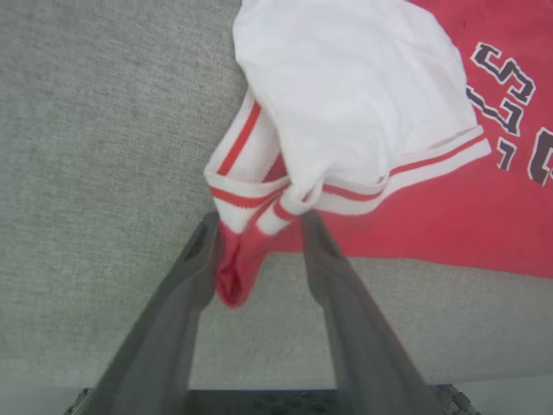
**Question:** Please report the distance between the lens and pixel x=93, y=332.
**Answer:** 11.7cm.

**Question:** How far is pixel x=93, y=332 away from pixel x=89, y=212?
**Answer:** 5.1cm.

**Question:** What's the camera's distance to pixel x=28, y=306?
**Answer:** 10.9cm.

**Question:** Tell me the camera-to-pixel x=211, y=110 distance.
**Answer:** 12.5cm.

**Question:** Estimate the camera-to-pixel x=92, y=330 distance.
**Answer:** 11.7cm.

